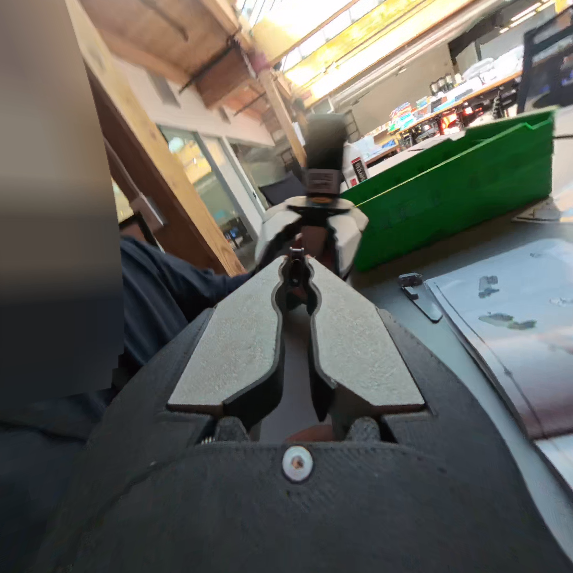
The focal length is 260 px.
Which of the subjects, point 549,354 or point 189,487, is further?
point 549,354

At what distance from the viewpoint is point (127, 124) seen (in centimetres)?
86.2

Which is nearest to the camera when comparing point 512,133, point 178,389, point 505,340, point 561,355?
point 178,389

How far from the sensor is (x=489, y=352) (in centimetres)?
16.1

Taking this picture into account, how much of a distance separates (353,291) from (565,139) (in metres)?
0.669

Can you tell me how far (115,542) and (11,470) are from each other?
0.812 feet

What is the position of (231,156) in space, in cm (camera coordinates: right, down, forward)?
(-103.9, -248.7, 499.6)

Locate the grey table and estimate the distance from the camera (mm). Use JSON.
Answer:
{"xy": [389, 293], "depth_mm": 324}

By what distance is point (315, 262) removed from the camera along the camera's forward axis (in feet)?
0.410

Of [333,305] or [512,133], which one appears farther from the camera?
[512,133]

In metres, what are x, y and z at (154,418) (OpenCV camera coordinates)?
(-0.031, 0.031, 0.063)

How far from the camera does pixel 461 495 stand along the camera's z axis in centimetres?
4.5

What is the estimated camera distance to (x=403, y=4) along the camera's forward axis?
481.7 cm

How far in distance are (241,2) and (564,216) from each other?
5741 mm

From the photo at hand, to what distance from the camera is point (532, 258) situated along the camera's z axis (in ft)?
0.793

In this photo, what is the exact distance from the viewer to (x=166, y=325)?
36.0cm

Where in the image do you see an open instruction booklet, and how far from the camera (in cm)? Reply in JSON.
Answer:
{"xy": [524, 310], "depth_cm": 18.7}

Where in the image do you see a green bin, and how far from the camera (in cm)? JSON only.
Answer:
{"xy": [457, 188], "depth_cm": 33.3}

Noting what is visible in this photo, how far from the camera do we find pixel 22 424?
21.5cm

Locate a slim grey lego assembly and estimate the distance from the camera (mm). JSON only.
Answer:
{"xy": [289, 262], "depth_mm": 136}

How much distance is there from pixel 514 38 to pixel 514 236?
6.766 meters
